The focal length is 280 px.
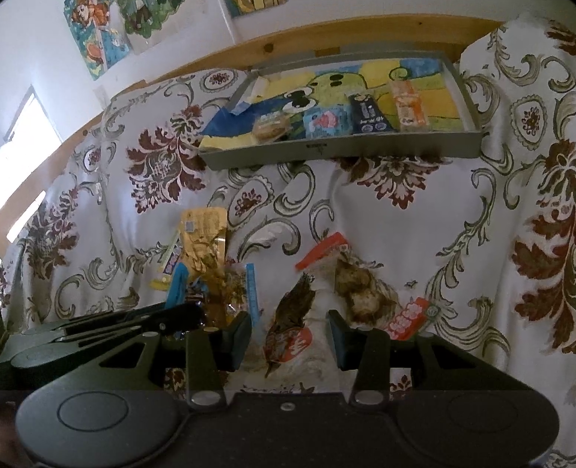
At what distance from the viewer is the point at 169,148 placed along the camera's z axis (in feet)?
1.36

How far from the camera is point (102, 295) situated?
332 millimetres

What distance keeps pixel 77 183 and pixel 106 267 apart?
197 millimetres

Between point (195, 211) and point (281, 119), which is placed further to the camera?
point (281, 119)

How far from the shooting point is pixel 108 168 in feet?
1.27

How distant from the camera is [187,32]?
0.51 metres

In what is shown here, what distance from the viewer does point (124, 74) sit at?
62.8 cm

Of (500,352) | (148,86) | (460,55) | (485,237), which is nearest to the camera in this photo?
(500,352)

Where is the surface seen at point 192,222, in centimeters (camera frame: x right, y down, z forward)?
(-11.3, -1.4, 31.7)

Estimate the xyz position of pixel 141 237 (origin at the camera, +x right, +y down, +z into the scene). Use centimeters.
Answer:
(-21.4, 0.3, 36.5)

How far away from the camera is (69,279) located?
0.32 m

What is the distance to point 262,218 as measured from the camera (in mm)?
306

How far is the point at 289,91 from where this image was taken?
0.45 meters

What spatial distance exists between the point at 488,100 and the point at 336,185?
0.23 meters

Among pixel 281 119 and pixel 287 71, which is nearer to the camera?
pixel 281 119

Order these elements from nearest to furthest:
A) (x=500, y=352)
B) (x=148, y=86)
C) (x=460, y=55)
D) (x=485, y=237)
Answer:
1. (x=500, y=352)
2. (x=485, y=237)
3. (x=460, y=55)
4. (x=148, y=86)

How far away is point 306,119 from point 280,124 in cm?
3.5

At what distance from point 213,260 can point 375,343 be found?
9.95 inches

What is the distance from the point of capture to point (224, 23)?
48.1 cm

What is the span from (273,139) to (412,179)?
18.4 cm

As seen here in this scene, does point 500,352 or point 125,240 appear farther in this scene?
point 125,240

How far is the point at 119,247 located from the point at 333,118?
343 millimetres

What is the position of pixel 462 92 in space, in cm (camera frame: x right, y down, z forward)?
(22.7, -19.0, 27.7)
